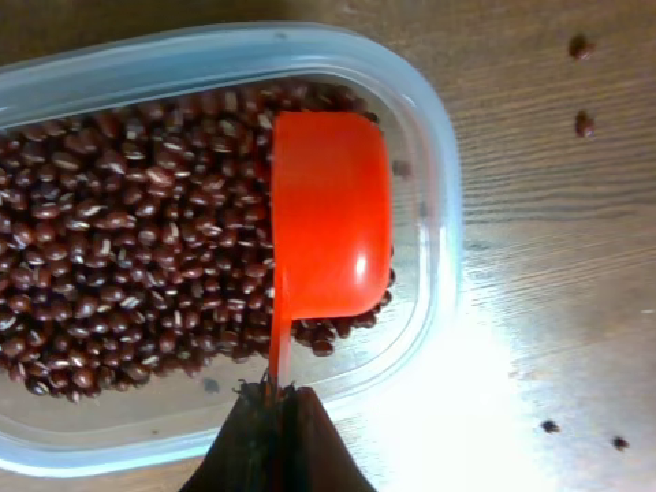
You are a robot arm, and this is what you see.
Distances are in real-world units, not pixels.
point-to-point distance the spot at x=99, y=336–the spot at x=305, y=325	70mm
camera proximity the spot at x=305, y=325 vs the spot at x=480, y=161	The spot at x=305, y=325
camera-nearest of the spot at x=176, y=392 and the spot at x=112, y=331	The spot at x=112, y=331
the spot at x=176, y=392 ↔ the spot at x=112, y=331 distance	86mm
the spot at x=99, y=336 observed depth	143mm
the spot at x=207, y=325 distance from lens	152mm
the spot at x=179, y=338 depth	151mm
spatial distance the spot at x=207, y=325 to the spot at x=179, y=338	11mm
